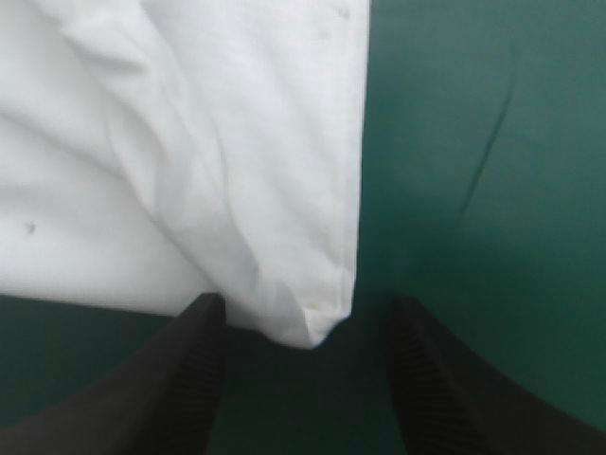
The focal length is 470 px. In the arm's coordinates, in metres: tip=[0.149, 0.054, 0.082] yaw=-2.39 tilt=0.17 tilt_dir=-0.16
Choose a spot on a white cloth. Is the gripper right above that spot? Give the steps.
White cloth: at (180, 135)
Where the gripper would land: (308, 324)
Offset right in the image ≈ -0.032 m
Offset up in the image ≈ 0.049 m
Image right, in the arm's axes = (cos(yaw), sin(yaw)) = (cos(-2.39), sin(-2.39)) = (-0.731, -0.683)
Image up, in the arm's axes = (-sin(yaw), cos(yaw)) = (0.683, -0.731)
Move = offset right × image right + offset up × image up = -0.032 × (-0.731, -0.683) + 0.049 × (0.683, -0.731) = (0.057, -0.014) m
New position = tip + move = (0.149, 0.054) + (0.057, -0.014) = (0.206, 0.040) m
Distance to move = √(0.057² + (-0.014)²) = 0.059 m
Lined up (within 0.02 m)? 0.059 ≥ 0.02, so no
